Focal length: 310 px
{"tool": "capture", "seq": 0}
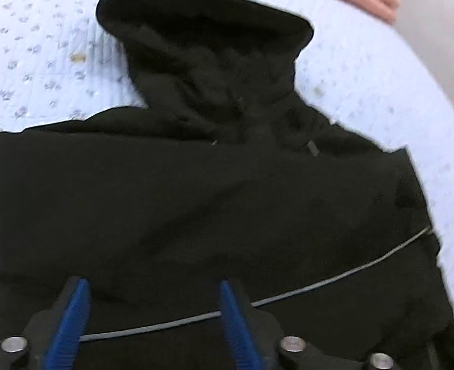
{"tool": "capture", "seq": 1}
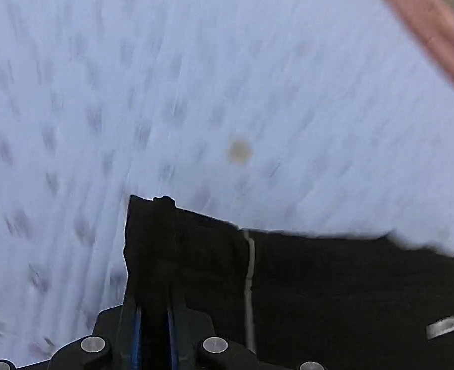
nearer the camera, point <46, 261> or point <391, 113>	point <46, 261>
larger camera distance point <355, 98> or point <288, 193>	point <355, 98>
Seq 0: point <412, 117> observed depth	61.1 centimeters
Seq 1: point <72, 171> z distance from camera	18.5 centimeters
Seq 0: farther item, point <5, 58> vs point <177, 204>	point <5, 58>
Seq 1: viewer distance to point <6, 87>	18.6 centimeters
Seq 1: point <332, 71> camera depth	39.2 centimeters
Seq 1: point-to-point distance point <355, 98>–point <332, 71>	4.7 centimeters
